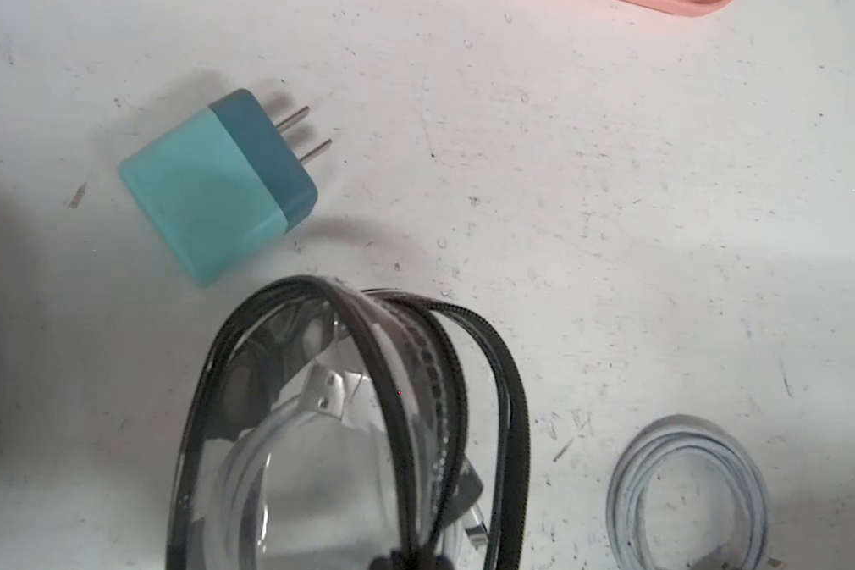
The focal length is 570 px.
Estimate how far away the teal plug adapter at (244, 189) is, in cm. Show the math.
Real size ~ 4.1 cm
Edge pixels: (195, 115), (276, 237)
Size in pixels = sqrt((276 - 195)**2 + (237 - 115)**2) = 146 px
Distance from the camera = focal length * real size / size in pixels = 570 * 4.1 / 146 = 16.0 cm
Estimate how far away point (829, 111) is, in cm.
29.8
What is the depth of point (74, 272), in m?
0.176
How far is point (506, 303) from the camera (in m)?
0.220
